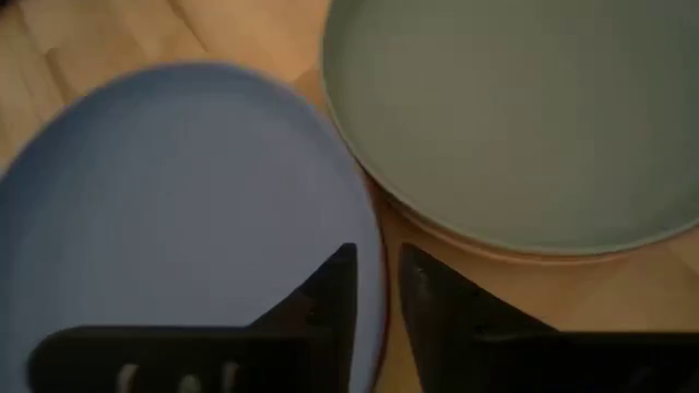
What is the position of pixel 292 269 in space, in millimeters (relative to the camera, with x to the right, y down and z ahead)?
(-27, 31, 161)

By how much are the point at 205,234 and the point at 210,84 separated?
2.94 inches

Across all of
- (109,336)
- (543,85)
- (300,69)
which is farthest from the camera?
(300,69)

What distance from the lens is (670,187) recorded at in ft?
0.532

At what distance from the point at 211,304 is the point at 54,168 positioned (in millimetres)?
117

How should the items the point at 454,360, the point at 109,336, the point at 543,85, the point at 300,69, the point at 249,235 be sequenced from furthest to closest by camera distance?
the point at 300,69 → the point at 543,85 → the point at 249,235 → the point at 454,360 → the point at 109,336

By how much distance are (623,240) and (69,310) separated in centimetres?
27.2

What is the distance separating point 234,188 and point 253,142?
0.025 m

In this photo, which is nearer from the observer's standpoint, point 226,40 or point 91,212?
point 91,212

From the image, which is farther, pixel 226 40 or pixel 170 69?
pixel 226 40

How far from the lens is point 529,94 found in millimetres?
197

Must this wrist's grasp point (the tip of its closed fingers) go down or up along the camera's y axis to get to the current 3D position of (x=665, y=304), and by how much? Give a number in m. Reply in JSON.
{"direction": "down", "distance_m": 0.035}

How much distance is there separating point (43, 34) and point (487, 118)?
0.468 m

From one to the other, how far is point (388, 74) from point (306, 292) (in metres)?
0.175

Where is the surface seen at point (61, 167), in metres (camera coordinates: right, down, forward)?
(-0.158, -0.018, 0.190)

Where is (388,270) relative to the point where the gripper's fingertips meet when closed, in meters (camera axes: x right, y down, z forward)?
(0.010, 0.019, 0.082)

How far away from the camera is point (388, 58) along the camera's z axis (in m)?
0.217

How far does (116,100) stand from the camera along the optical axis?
0.185 metres

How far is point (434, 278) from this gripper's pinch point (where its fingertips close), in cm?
3.3

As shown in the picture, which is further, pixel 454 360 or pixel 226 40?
pixel 226 40

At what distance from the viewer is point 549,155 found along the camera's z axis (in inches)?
7.24

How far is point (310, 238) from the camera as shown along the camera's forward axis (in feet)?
0.525

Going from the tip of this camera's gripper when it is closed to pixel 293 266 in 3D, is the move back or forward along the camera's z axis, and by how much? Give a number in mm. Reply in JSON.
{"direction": "forward", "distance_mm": 51}

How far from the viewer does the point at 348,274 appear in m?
0.083

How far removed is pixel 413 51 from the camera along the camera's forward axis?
21.8 centimetres

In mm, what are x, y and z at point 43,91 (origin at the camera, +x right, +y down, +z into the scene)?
(-310, -109, 351)

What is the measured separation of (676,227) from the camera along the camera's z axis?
0.471 ft
